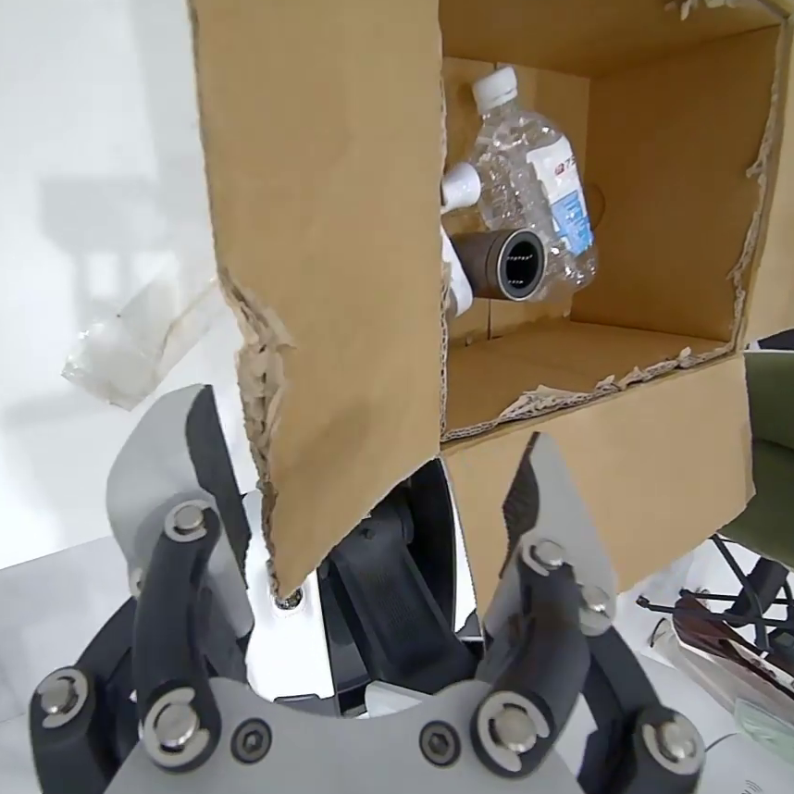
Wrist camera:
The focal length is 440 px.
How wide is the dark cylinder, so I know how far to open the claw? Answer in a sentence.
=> The span of the dark cylinder from edge to edge is 5.9 cm.
